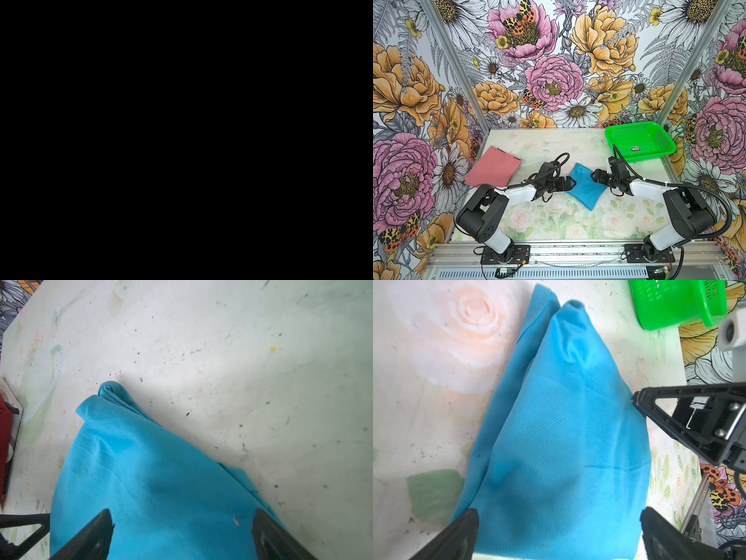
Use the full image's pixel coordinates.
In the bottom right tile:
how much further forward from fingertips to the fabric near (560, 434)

0.05 meters

